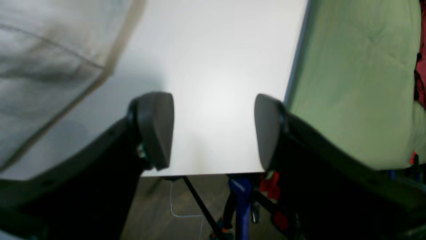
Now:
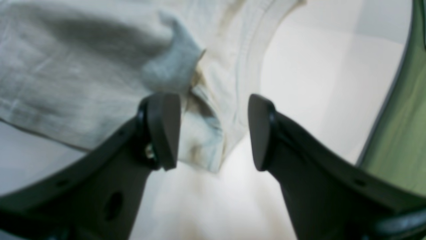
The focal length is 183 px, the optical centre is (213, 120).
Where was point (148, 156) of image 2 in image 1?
on the gripper
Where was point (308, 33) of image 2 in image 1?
out of view
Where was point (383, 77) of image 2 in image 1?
out of view
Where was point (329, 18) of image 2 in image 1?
out of view
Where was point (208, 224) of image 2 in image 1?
[138, 64]
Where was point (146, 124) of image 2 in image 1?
on the gripper
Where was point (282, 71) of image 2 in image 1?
out of view
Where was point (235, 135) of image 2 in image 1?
out of view
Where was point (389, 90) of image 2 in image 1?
out of view
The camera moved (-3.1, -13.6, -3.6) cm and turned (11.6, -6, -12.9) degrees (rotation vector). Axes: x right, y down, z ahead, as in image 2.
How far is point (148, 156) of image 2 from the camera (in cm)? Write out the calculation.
Same point in image 1: it moves with the camera, so can't triangulate
Depth ≈ 8.9 cm
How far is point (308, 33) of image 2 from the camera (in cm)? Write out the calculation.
Same point in image 1: out of view, so can't triangulate
Depth ≈ 20.4 cm
